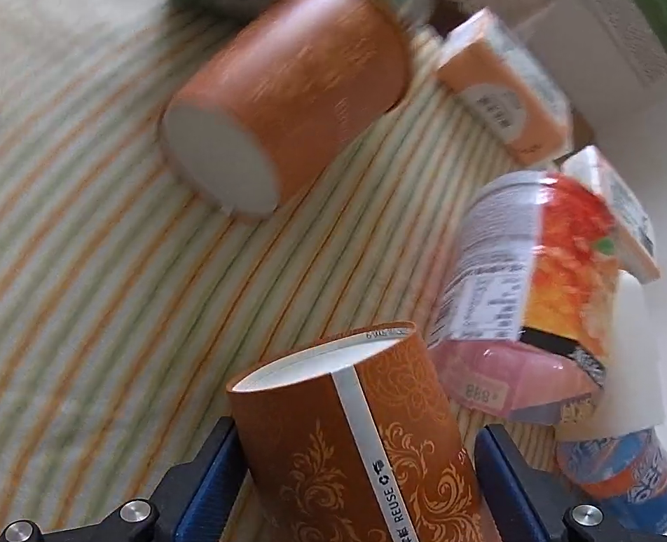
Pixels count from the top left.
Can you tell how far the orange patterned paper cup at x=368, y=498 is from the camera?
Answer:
0.085 metres.
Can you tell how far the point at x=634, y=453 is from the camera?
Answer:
0.185 metres.
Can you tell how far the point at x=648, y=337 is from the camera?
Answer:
0.208 metres.
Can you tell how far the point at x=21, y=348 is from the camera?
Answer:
0.110 metres.
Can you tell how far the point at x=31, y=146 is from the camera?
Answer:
0.128 metres.
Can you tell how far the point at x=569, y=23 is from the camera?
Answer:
1.244 metres.
